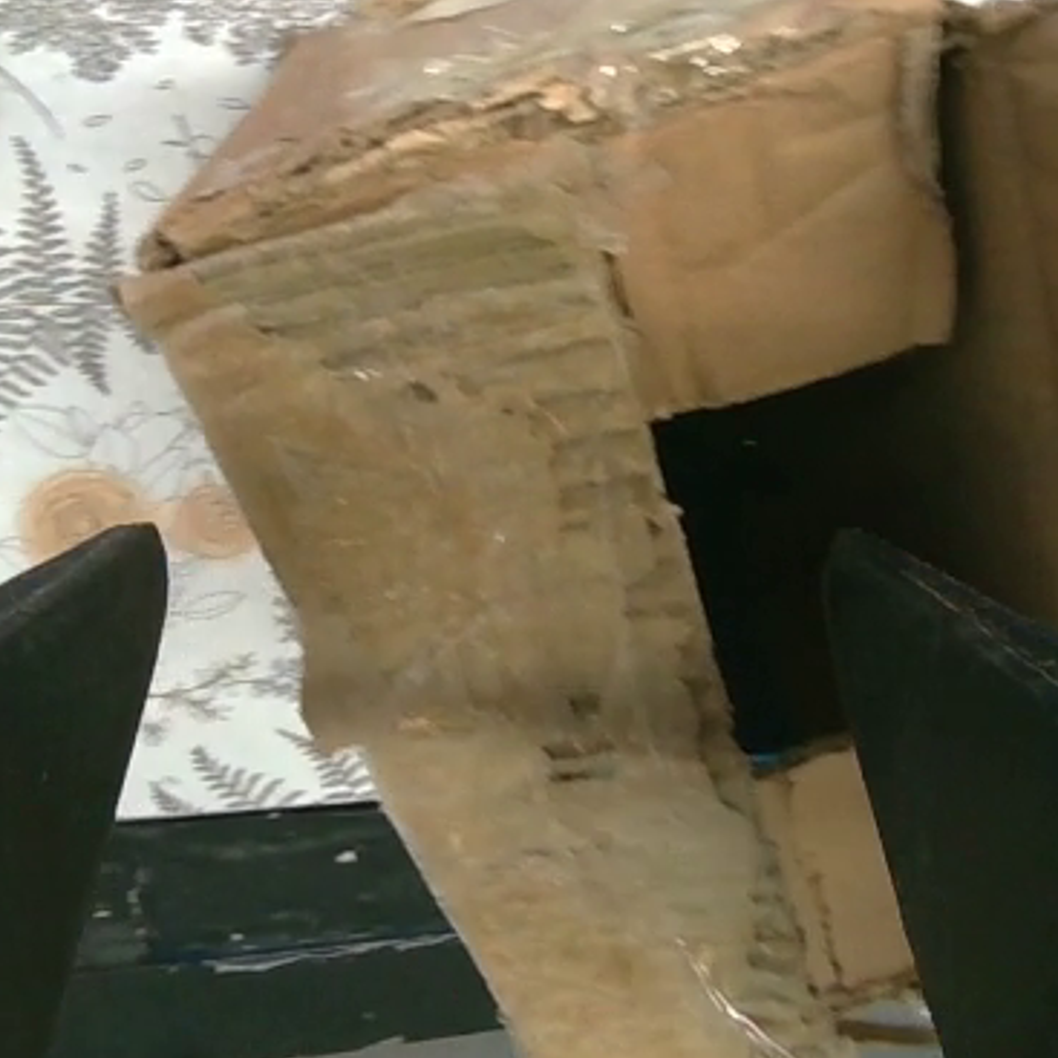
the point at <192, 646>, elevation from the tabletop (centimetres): 0.0
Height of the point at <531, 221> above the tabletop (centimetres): 22.7
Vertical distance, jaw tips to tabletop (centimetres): 21.5
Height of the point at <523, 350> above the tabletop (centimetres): 22.5
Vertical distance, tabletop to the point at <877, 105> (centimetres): 21.9
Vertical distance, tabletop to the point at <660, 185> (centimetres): 21.7
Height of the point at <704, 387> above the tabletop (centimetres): 21.2
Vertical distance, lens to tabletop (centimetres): 34.4
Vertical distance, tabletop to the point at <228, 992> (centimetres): 0.0
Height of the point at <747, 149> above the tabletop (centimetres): 21.8
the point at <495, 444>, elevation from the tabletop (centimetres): 22.3
